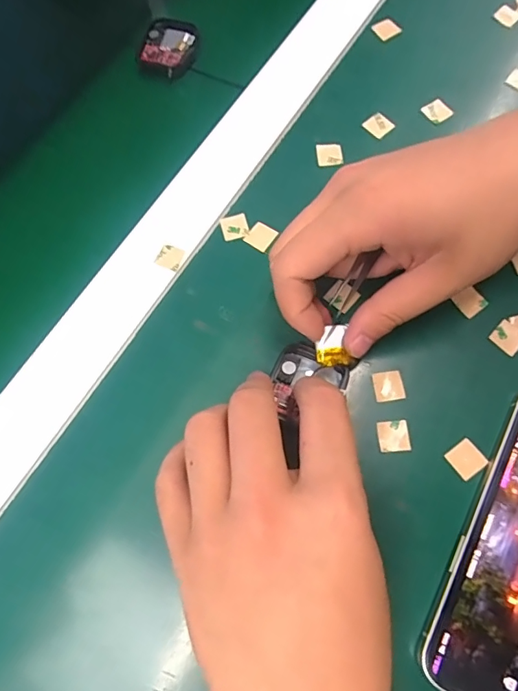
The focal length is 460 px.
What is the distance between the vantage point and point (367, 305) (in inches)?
8.71

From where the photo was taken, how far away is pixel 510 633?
196mm

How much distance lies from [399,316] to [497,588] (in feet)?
0.418

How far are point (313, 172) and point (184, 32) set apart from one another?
14.6cm

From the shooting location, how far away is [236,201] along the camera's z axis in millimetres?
279

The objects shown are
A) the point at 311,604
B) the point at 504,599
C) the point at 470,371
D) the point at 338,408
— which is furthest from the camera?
the point at 470,371

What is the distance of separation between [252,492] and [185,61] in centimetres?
29.7

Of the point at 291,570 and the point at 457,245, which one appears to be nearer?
the point at 291,570

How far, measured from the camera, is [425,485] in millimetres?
225

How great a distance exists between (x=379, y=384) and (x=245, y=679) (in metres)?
0.142

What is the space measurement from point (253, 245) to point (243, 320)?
0.047m

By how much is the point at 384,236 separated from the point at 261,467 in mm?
106

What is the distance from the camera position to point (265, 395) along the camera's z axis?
184mm

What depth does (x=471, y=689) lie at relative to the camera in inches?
7.50

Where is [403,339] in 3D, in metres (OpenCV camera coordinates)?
(0.078, -0.003, 0.249)

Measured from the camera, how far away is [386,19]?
0.320m

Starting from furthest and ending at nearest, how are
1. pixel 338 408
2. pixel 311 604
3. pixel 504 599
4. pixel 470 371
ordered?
pixel 470 371
pixel 504 599
pixel 338 408
pixel 311 604

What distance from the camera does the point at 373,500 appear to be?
223 mm

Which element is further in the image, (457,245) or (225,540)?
(457,245)

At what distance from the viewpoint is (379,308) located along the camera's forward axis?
218mm

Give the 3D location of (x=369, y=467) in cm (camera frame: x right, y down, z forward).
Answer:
(5.4, 6.0, 22.7)

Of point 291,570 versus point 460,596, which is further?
point 460,596

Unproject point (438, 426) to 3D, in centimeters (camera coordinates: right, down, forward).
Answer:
(9.1, 4.1, 23.3)
